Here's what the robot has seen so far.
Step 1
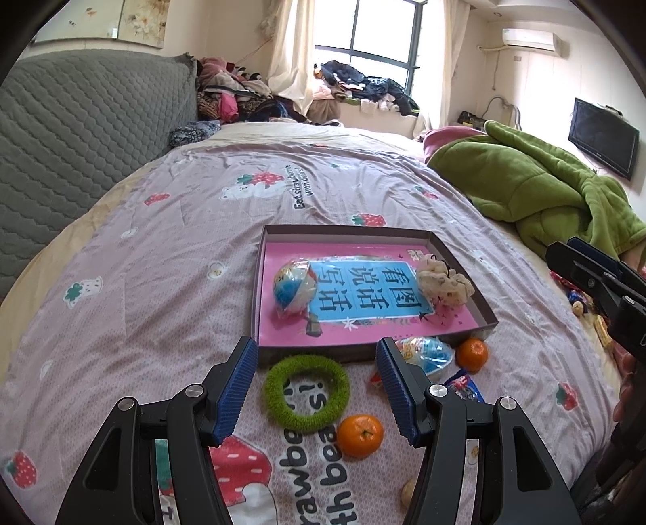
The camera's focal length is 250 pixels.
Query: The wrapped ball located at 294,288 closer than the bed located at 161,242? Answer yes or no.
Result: Yes.
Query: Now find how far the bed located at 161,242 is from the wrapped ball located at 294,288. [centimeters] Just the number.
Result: 27.1
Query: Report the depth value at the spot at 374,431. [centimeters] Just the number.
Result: 16.9
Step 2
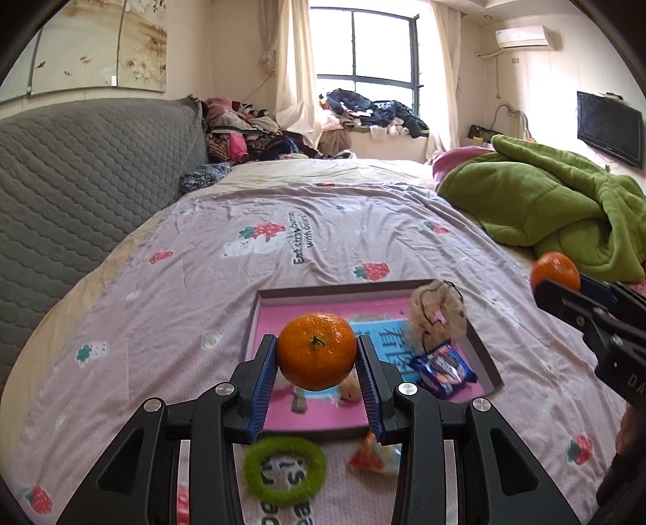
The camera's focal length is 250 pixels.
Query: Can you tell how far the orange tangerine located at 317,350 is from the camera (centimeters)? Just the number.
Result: 10.2
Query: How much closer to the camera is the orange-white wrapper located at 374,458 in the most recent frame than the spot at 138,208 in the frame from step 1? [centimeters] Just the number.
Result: 27.1
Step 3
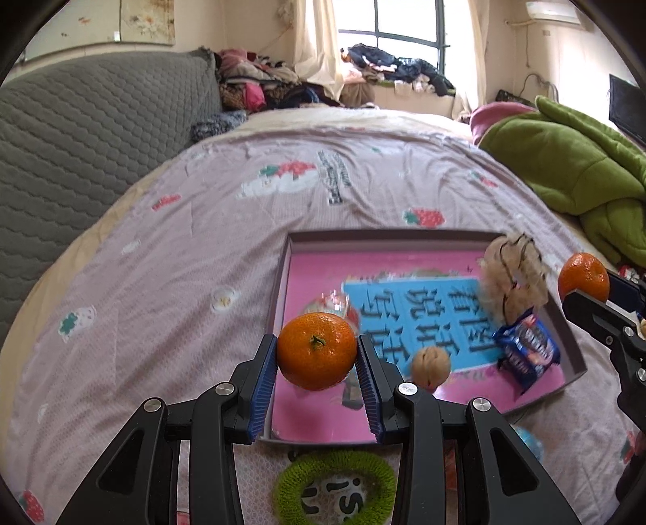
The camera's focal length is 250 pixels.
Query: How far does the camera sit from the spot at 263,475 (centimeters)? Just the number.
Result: 13.1
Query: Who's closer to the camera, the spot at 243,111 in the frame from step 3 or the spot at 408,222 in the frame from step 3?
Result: spot at 408,222 in the frame from step 3
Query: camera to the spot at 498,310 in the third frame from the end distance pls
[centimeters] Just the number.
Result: 31.7
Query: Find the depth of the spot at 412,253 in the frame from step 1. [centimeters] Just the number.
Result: 41.1
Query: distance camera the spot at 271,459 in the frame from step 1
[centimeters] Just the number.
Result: 16.1
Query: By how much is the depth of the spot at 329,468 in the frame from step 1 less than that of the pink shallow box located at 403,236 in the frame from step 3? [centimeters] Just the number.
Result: 13.1
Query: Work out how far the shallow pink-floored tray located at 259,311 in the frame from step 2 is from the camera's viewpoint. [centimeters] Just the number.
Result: 37.2
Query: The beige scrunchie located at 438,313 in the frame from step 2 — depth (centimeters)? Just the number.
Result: 31.1
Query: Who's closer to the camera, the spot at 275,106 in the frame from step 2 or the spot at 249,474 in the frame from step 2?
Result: spot at 249,474 in the frame from step 2
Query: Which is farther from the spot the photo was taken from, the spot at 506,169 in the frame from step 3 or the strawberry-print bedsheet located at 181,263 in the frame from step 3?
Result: spot at 506,169 in the frame from step 3
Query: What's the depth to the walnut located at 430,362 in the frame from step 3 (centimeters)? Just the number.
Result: 16.3
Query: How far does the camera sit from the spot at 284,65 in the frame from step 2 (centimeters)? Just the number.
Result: 175.6
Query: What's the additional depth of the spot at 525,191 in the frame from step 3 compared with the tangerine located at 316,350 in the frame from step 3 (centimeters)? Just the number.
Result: 30.4
